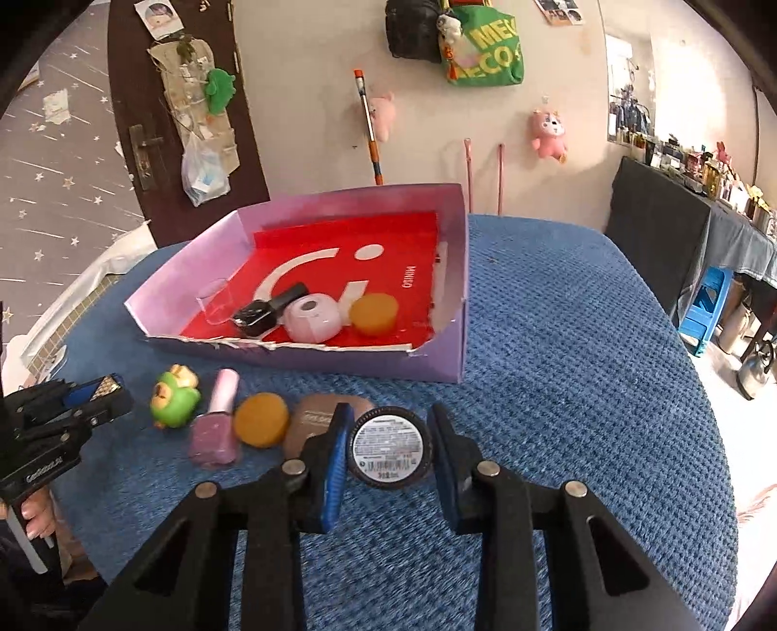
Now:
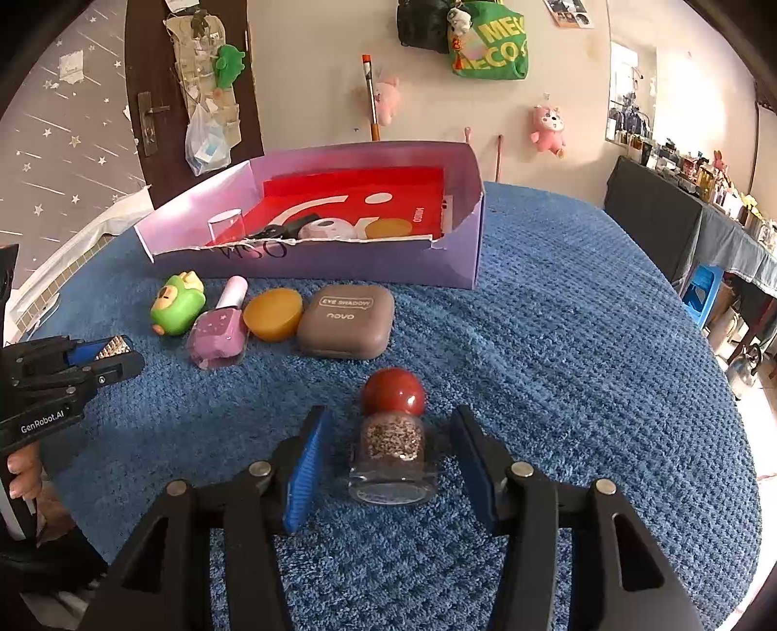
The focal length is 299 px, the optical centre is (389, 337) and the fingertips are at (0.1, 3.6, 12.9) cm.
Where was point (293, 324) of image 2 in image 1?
[279, 435]
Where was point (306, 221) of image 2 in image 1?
[292, 295]
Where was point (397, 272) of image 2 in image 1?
[380, 372]
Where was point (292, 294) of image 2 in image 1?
[277, 403]
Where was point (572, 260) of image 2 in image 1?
[572, 325]
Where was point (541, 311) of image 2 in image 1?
[529, 407]
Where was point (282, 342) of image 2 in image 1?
[272, 449]
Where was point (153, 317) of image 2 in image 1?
[153, 414]
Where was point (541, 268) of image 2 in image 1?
[536, 342]
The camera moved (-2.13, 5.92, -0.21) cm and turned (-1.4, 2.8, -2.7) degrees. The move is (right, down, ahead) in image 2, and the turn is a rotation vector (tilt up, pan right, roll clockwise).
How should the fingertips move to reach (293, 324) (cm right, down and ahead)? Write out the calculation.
Match in image 1: (279, 435)
Lens distortion: too large to triangulate
Depth ≈ 16.1 cm
Right of the camera ≈ -5.4 cm
Down from the camera ≈ -0.7 cm
Offset = (right, down, depth) − fingertips = (-5.4, -0.7, 16.1) − (0.1, 3.6, 12.9) = (-5.5, -4.3, 3.2) cm
Between the fingers? no
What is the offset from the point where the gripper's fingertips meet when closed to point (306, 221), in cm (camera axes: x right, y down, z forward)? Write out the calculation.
Match in image 1: (292, 295)
Lens distortion: too large to triangulate
Depth ≈ 26.1 cm
Right of the camera ≈ -7.9 cm
Down from the camera ≈ -11.1 cm
Offset = (right, down, depth) − fingertips = (-7.9, -11.1, 26.1) − (0.1, 3.6, 12.9) = (-8.0, -14.7, 13.2) cm
Between the fingers? no
